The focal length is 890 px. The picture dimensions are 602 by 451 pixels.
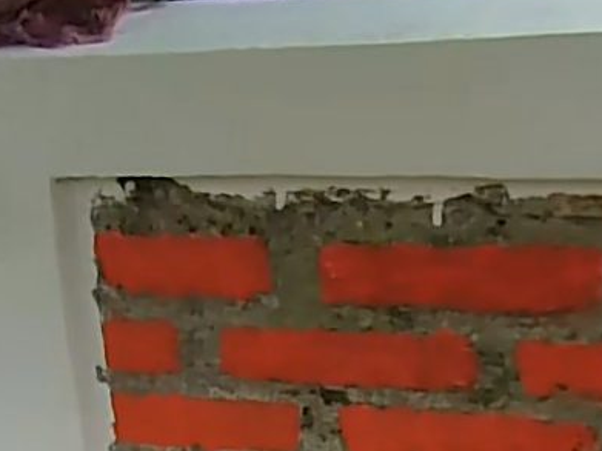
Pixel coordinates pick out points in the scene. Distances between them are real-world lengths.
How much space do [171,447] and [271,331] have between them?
0.126 m

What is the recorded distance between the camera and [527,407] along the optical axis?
1.822ft

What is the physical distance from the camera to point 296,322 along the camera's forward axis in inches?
21.68

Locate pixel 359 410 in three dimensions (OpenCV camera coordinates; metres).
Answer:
(0.037, 0.120, 0.576)

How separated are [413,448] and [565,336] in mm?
120

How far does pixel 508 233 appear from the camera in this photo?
20.30 inches

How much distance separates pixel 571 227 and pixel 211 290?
209mm

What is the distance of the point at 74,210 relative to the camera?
0.538 metres

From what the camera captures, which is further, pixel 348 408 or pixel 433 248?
pixel 348 408

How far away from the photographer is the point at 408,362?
1.813 feet

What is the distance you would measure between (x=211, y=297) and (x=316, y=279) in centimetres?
7.0

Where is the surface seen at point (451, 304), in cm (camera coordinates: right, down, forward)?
(8.5, 4.6, 52.6)

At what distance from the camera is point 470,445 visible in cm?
57.2

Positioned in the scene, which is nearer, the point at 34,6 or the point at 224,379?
the point at 34,6

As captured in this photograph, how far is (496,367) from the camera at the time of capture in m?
0.549

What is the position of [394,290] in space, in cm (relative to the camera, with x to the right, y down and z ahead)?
(5.4, 3.9, 53.3)

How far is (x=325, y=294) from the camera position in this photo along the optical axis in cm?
53.9

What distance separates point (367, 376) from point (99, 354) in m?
0.178

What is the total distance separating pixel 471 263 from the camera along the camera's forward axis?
51.3 cm

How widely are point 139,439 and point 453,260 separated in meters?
0.251
